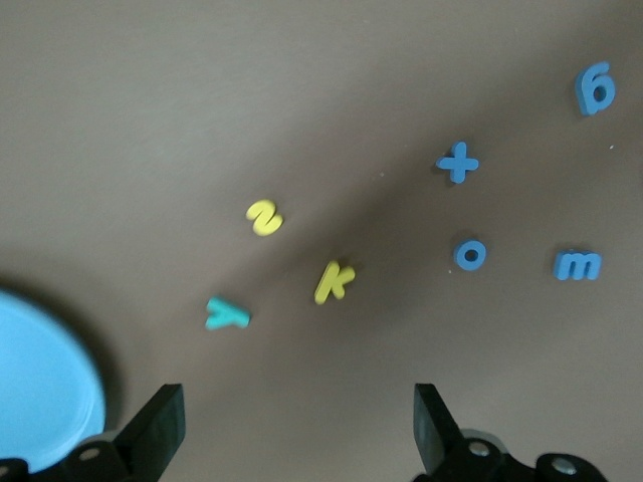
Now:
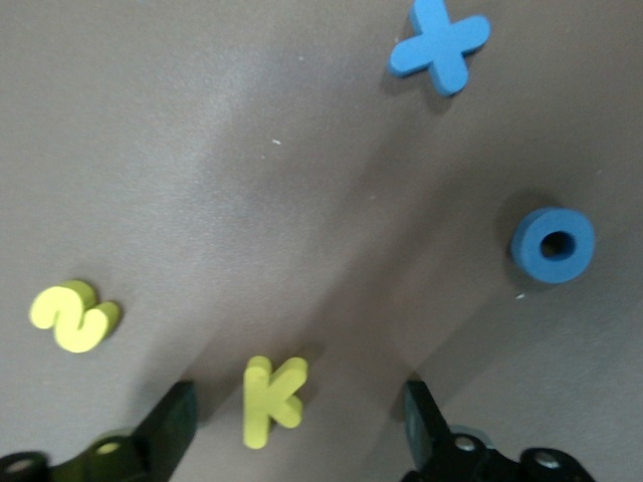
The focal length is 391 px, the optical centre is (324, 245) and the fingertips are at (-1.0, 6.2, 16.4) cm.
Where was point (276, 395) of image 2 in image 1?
[338, 281]
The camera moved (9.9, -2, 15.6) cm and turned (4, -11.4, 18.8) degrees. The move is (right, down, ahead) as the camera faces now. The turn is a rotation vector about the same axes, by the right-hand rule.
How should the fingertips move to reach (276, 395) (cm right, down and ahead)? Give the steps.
Match in image 1: (338, 281)
Lens distortion: small
Corrected for the turn = (338, 281) rotated by (-4, 11.4, -18.8) degrees = (433, 290)
Shift in x = 433 − 276 = 157 px
Pixels from centre = 433 − 324 = 109 px
Depth = (focal length × move right − pixels from centre × move ahead) ÷ shift = (391 × 9.9 − 109 × 15.6) ÷ 157 = (3870.9 − 1700.4) ÷ 157 = 2170.5 ÷ 157 = 13.8 cm
Right of the camera = (x − centre x) × depth ÷ focal length = (276 − 324) × 13.8 ÷ 391 = -1.7 cm
Down from the camera = (y − centre y) × depth ÷ focal length = (395 − 245) × 13.8 ÷ 391 = 5.3 cm
Offset = (right, down, depth) − fingertips = (-1.7, 5.3, 13.8) − (-1.0, 6.2, 16.4) = (-0.7, -0.9, -2.6) cm
Between the fingers? maybe
